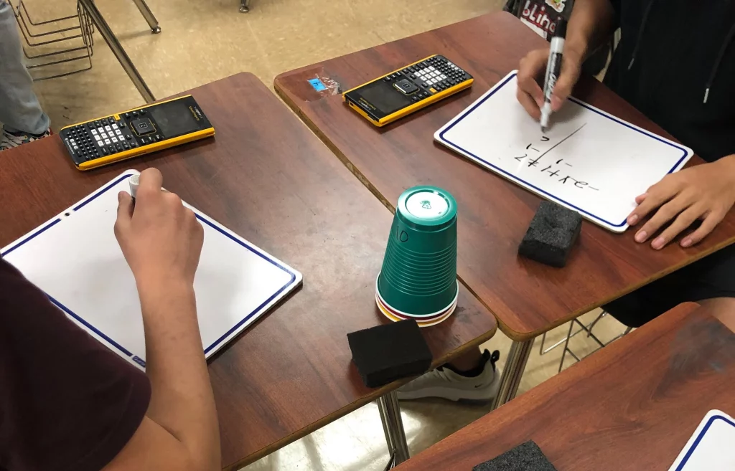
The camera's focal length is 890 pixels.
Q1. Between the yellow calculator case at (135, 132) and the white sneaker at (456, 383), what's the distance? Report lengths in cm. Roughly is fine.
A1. 68

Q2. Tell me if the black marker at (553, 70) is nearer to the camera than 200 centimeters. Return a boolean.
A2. true

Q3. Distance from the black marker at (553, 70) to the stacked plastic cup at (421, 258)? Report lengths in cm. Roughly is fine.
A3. 39

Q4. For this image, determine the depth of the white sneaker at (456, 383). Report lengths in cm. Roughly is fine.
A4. 147

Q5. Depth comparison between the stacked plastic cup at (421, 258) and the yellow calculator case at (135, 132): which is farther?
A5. yellow calculator case

